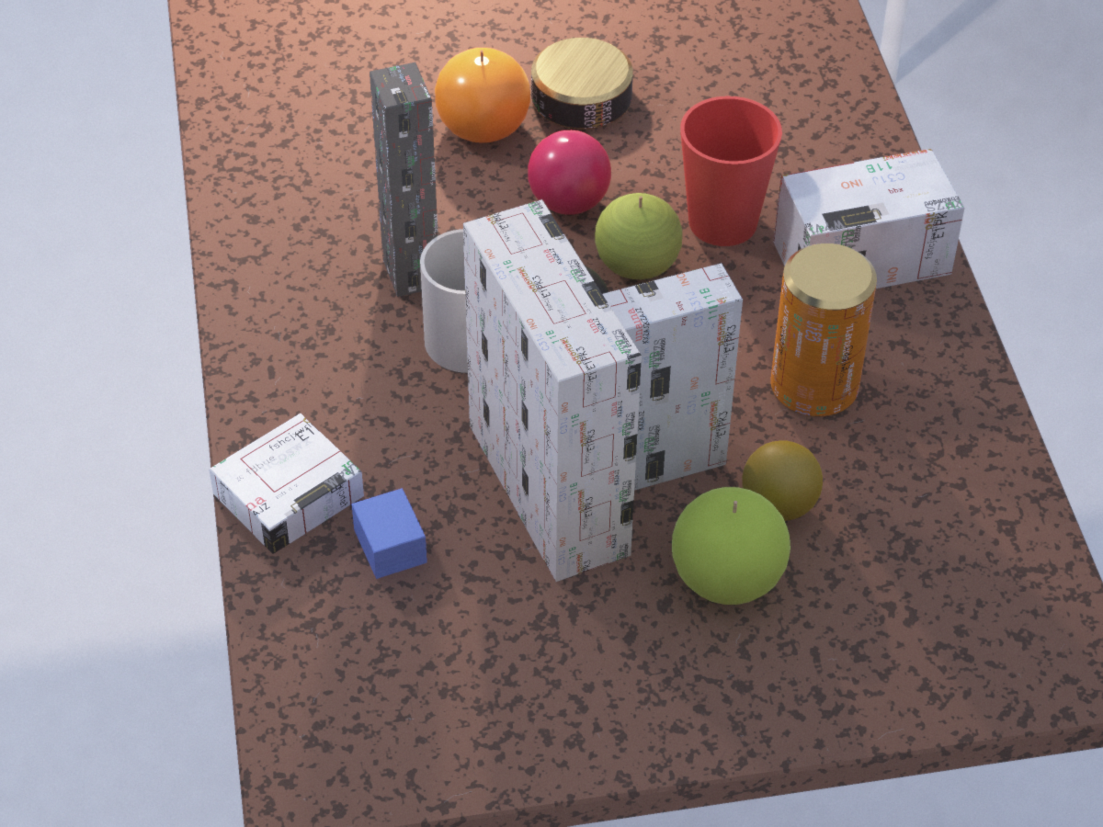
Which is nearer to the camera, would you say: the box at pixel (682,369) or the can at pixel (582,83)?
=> The box, by the look of it.
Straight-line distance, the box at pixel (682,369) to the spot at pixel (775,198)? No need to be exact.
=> 0.3 m or so.
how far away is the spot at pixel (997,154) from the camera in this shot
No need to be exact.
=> Roughly 3.0 m.
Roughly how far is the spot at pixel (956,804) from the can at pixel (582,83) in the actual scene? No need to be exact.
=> 0.9 m or so.
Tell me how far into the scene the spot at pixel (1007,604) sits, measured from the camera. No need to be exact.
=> The depth is 1.5 m.
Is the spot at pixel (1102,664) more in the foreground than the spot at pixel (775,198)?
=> yes
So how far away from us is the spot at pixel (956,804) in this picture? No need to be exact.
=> Roughly 2.3 m.
